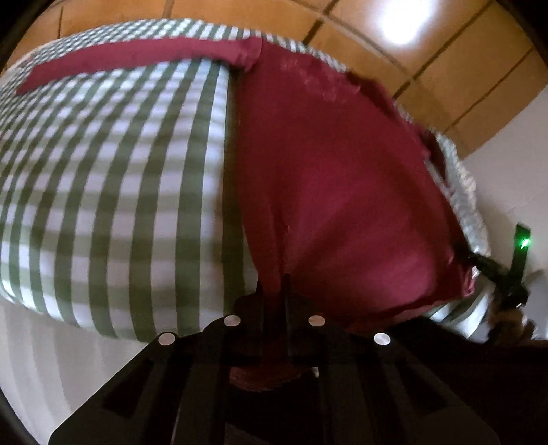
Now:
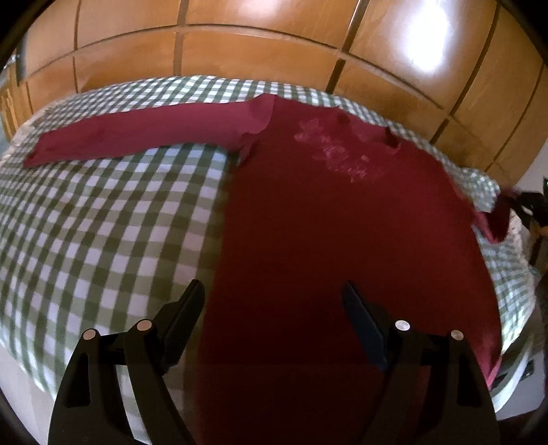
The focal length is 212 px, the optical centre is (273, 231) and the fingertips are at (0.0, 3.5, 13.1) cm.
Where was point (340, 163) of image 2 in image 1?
[315, 89]
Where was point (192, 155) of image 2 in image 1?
[201, 69]
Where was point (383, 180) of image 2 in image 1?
[348, 105]
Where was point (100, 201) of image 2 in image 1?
[118, 96]
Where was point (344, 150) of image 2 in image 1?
[318, 82]
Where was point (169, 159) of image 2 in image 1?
[181, 70]
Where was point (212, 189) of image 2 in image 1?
[224, 90]
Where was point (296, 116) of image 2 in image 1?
[279, 55]
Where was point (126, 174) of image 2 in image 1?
[142, 79]
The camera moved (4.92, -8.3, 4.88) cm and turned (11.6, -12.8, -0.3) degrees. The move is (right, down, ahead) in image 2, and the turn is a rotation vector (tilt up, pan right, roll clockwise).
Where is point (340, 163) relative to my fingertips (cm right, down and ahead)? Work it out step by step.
In image 1: (315, 89)
Lens distortion: too large to triangulate
Depth ≈ 24.9 cm
Right of the camera ≈ 8.4 cm
Down from the camera ≈ -8.6 cm
From the fingertips = (right, down, depth) - fingertips = (8.4, -8.6, 24.9) - (0.0, 3.5, 13.1) = (8.4, -12.1, 11.8) cm
Is that point where the fingertips would close? no
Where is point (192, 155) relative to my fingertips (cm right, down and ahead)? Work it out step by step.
In image 1: (201, 69)
Lens distortion: too large to triangulate
Depth ≈ 22.3 cm
Right of the camera ≈ -9.4 cm
Down from the camera ≈ -8.8 cm
From the fingertips = (right, down, depth) - fingertips = (-9.4, -8.8, 22.3) - (0.0, 3.5, 13.1) = (-9.4, -12.3, 9.2) cm
Is that point where the fingertips would close? no
